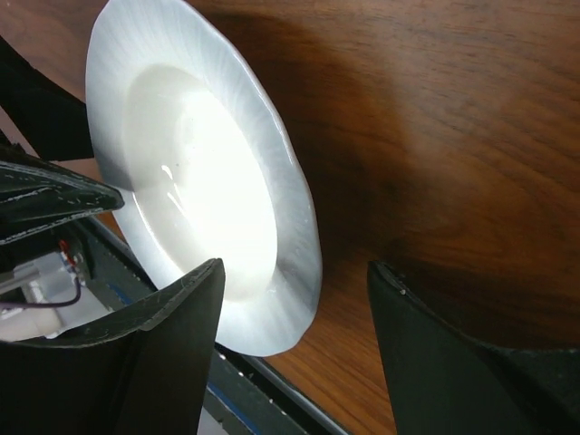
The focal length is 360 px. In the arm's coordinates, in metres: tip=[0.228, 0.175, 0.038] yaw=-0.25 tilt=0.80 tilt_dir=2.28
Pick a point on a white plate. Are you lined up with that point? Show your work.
White plate: pixel (192, 145)
Spot straight below the gripper: (293, 266)
Offset right in the image ≈ -0.085 m
Offset up in the image ≈ 0.035 m
Image right, in the arm's axes = (cos(yaw), sin(yaw)) = (cos(-0.25), sin(-0.25)) = (0.969, -0.247)
Image up, in the arm's axes = (-sin(yaw), cos(yaw)) = (0.247, 0.969)
Move = offset right * image right + offset up * image up = -0.085 * (0.969, -0.247) + 0.035 * (0.247, 0.969) = (-0.074, 0.055) m
Target = tip + move = (0.228, 0.175) + (-0.074, 0.055) = (0.154, 0.230) m
Length of the move = sqrt((-0.074)^2 + 0.055^2) = 0.092 m
Lined up (within 0.02 m)? 0.092 >= 0.02, so no
